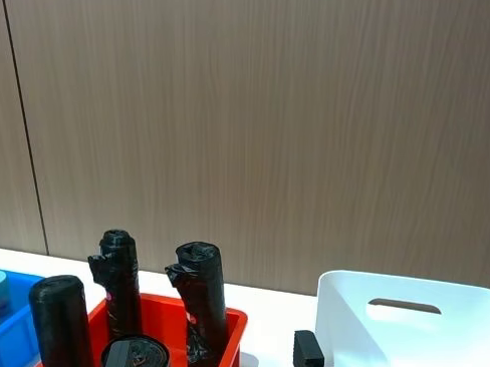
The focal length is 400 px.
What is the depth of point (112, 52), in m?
0.59
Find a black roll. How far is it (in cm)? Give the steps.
Location: (57, 298)
Endpoints: (41, 360), (92, 352)
Apparent span = sqrt((92 - 41)^2 + (360 - 352)^2) = 52 px
True span: about 4.3 cm
Depth = focal length * true span / apparent span = 400 * 4.3 / 52 = 33.1 cm
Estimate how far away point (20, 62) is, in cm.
63.8
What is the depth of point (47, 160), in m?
0.70
